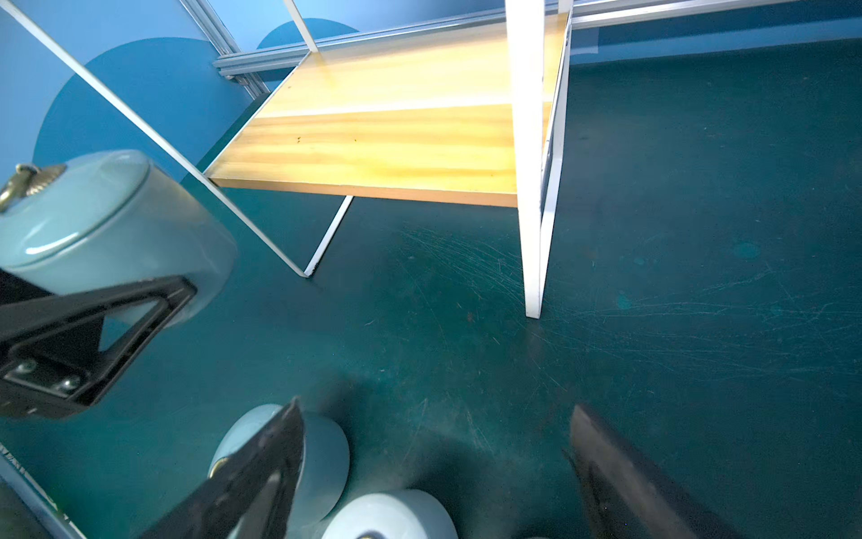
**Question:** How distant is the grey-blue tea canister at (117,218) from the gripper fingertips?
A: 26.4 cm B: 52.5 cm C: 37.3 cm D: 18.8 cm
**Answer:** D

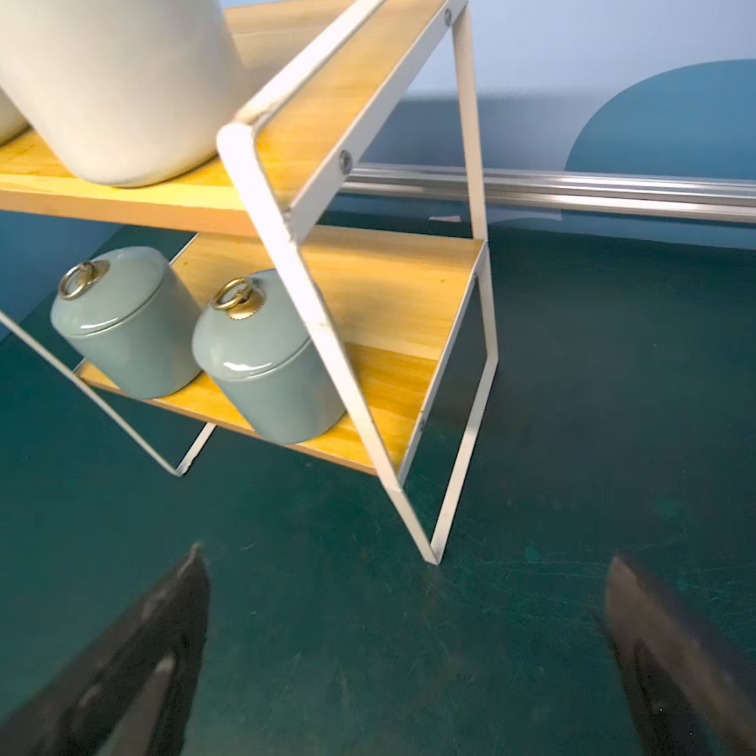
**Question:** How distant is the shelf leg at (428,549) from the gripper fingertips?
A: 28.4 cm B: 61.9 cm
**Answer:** A

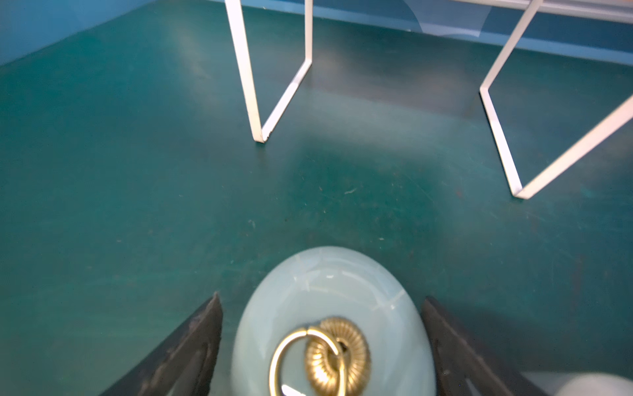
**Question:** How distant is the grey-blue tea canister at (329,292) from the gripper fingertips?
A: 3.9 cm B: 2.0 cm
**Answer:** B

